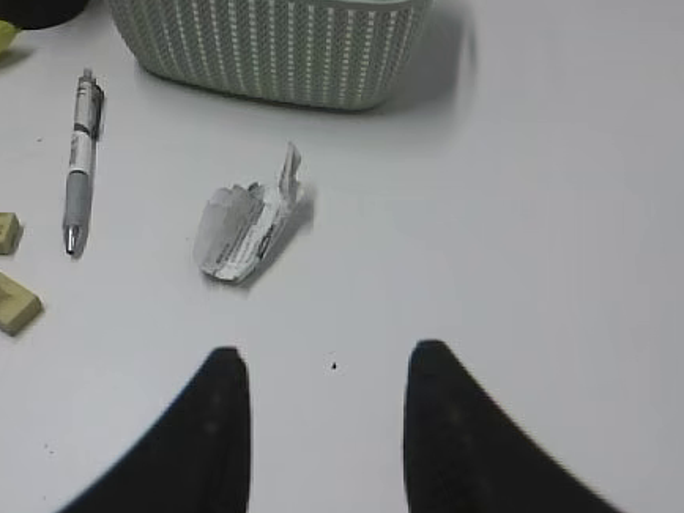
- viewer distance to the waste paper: 16.0 in.
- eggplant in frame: Nope.
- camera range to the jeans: Not in this picture.
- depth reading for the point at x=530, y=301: 15.8 in.
